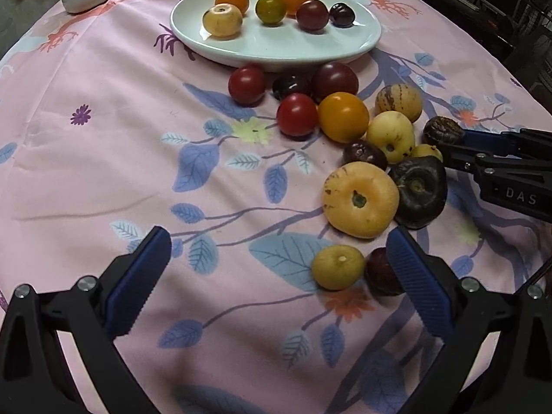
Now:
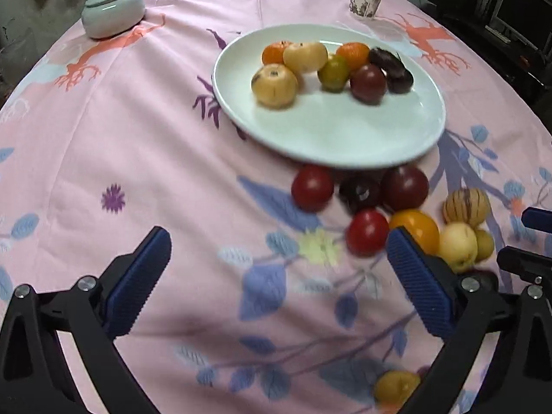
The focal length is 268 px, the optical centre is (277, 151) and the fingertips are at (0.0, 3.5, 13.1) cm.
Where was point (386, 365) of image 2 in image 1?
[322, 241]
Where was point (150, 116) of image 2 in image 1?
[117, 55]
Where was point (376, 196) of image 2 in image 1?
[305, 89]
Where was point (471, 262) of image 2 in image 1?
[405, 148]
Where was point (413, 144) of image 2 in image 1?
[344, 50]
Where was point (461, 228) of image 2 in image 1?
[393, 114]
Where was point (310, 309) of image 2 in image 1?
[240, 179]
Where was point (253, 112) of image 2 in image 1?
[203, 40]
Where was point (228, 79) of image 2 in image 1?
[183, 18]
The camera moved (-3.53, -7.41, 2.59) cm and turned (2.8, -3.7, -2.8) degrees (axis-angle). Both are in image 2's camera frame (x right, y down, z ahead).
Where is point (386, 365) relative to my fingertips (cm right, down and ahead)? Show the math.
In image 1: (322, 241)
Lens distortion: too large to triangulate
Depth by eye ~ 11.9 cm
Right of the camera ~ 7.0 cm
Down from the camera ~ 13.7 cm
Offset = (right, down, depth) - fingertips = (7.0, 13.7, 11.9) - (0.0, 3.5, 13.1) = (7.0, 10.2, -1.2) cm
Is that point where the fingertips would close? no
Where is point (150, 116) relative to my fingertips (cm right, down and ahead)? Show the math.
In image 1: (117, 55)
Lens distortion: too large to triangulate
Depth by eye ~ 25.9 cm
Right of the camera ~ -13.4 cm
Down from the camera ~ -3.8 cm
Offset = (right, down, depth) - fingertips = (-13.4, -3.8, 25.9) - (0.0, 3.5, 13.1) = (-13.4, -7.3, 12.8) cm
Is that point where the fingertips would close? no
